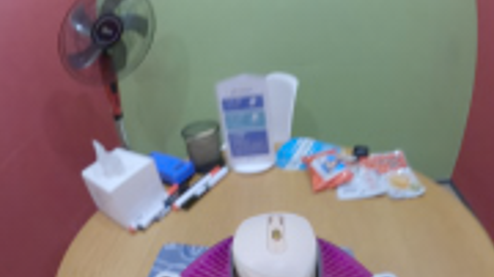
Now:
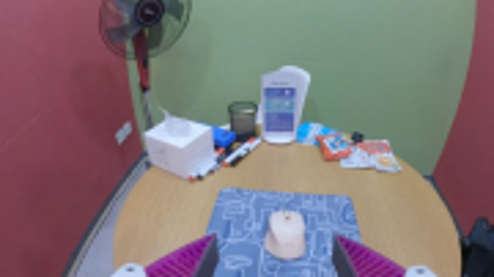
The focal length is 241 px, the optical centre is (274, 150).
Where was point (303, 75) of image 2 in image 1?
[289, 81]
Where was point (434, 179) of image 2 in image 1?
[455, 184]
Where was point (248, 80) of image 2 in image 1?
hidden
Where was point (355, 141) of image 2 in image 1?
[358, 157]
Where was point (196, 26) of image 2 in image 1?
[170, 42]
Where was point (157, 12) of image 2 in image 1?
[116, 30]
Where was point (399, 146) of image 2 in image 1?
[413, 152]
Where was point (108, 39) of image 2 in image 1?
[70, 66]
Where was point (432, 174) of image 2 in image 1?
[450, 177]
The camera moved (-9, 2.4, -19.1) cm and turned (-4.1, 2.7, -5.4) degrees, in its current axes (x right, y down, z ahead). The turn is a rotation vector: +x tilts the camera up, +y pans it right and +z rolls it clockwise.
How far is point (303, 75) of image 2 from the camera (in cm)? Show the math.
In image 1: (289, 81)
Lens distortion: small
With the camera's turn undone = (289, 81) rotated by (4.1, -2.7, 5.4) degrees = (285, 63)
Disparity in x = 285 - 303 = -18 px
Pixels from centre = 285 - 274 = 11 px
Depth = (focal length · move right - pixels from centre · move ahead) / disparity = (241 · (-9) - 11 · (-19.1)) / (-18) = (-2169 - (-210.1)) / (-18) = -1958.9 / (-18) = 108.8 cm
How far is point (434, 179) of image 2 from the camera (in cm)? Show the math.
In image 1: (455, 184)
Lens distortion: too large to triangulate
Depth by eye ≈ 165.9 cm
